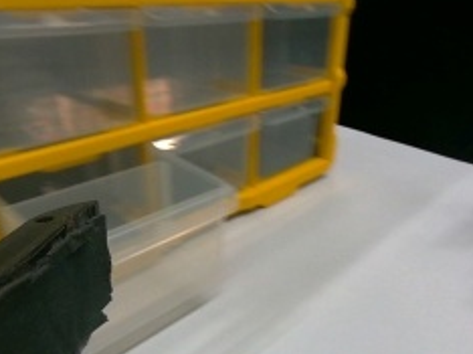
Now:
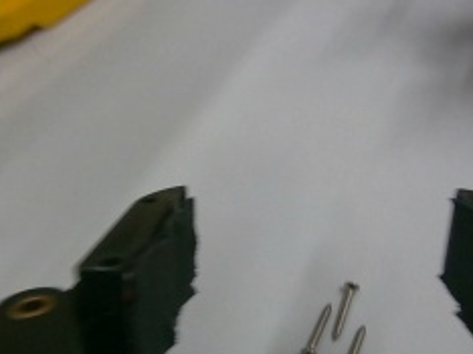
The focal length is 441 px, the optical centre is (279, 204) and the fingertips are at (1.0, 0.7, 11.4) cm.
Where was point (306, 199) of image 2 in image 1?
[411, 323]
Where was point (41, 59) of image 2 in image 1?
[260, 224]
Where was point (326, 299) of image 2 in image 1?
out of view
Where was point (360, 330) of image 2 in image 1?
out of view
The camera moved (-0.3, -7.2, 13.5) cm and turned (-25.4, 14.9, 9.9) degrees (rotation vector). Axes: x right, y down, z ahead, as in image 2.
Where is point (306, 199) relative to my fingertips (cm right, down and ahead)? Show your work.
In image 1: (411, 323)
Lens distortion: small
With the camera's turn undone = (411, 323) rotated by (25.4, -14.9, -9.9) degrees = (291, 109)
Disparity in y = 109 - 199 = -90 px
Pixels from centre = 109 - 204 = -95 px
Depth = (focal length * move down - pixels from centre * move ahead) / disparity = (441 * (-7.2) - (-95) * 13.5) / (-90) = (-3175.2 - (-1282.5)) / (-90) = -1892.7 / (-90) = 21.0 cm
Right of the camera = (x - centre x) * depth / focal length = (306 - 279) * 21.0 / 441 = 1.3 cm
Down from the camera = (y - centre y) * depth / focal length = (199 - 204) * 21.0 / 441 = -0.2 cm
From the fingertips = (right, down, depth) - fingertips = (1.3, -0.2, 21.0) - (1.0, 0.7, 11.4) = (0.3, -0.9, 9.6) cm
Between the fingers? no
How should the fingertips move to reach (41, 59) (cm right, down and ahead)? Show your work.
In image 1: (260, 224)
Lens distortion: small
With the camera's turn undone = (260, 224) rotated by (25.4, -14.9, -9.9) degrees = (119, 29)
Disparity in x = 119 - 41 = 78 px
Pixels from centre = 119 - 279 = -160 px
Depth = (focal length * move right - pixels from centre * move ahead) / disparity = (441 * (-0.3) - (-160) * 13.5) / 78 = (-132.3 - (-2160)) / 78 = 2027.7 / 78 = 26.0 cm
Right of the camera ~ -14.2 cm
Down from the camera ~ -8.7 cm
From the fingertips = (right, down, depth) - fingertips = (-14.2, -8.7, 26.0) - (1.0, 0.7, 11.4) = (-15.2, -9.4, 14.6) cm
Between the fingers? no
